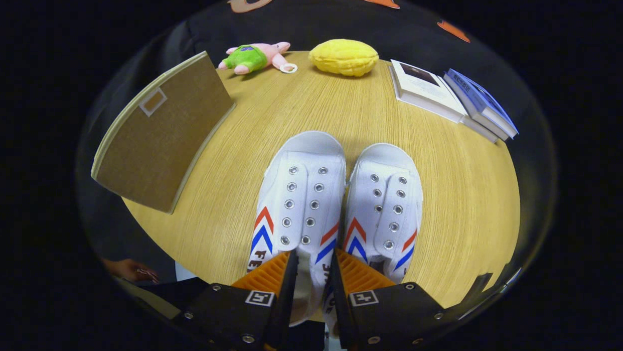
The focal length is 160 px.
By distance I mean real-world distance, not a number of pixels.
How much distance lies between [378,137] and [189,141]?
296 mm

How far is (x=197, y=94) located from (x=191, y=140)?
3.45 inches

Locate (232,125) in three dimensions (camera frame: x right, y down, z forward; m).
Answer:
(-0.146, -0.106, 0.267)

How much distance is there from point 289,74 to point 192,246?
0.459 metres

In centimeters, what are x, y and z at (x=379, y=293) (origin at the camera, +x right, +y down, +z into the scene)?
(3.6, 7.1, 5.9)

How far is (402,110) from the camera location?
0.838ft

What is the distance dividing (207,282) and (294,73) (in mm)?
516

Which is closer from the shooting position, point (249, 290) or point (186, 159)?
point (249, 290)

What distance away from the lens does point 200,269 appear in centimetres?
15.2

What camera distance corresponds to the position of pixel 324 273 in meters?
0.118

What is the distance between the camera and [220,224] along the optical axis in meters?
0.183

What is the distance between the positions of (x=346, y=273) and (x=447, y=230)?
7.06 inches

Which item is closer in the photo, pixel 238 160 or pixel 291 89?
pixel 238 160

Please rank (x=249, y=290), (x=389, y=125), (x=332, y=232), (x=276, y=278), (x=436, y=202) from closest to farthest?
(x=249, y=290) → (x=276, y=278) → (x=332, y=232) → (x=436, y=202) → (x=389, y=125)

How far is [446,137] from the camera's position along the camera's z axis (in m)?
0.223

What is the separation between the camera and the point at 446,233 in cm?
15.7

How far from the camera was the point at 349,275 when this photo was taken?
0.091 metres

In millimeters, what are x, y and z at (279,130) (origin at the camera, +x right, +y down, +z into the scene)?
(-51, -81, 248)

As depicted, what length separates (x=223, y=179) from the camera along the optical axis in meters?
0.214

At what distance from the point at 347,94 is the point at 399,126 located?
0.407 feet

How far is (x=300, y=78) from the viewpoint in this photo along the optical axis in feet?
1.061

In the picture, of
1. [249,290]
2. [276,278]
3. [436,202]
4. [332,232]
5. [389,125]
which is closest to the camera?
[249,290]

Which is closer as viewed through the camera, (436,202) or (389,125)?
(436,202)
